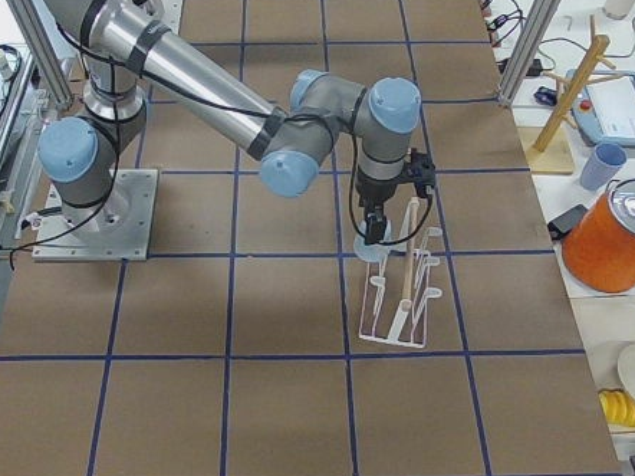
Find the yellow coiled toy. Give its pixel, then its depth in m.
(618, 409), 1.041 m
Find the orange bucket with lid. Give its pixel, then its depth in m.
(615, 238), 1.078 m
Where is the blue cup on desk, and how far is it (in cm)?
(606, 158), 130.7 cm
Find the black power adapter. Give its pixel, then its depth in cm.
(555, 229), 126.1 cm
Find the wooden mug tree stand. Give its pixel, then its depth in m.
(550, 140), 1.419 m
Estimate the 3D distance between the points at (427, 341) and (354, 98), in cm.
51.8
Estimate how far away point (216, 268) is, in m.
1.163
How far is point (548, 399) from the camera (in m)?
1.012
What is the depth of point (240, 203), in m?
1.254
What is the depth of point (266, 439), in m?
0.982
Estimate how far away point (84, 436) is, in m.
0.984
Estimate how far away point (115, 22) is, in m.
0.693
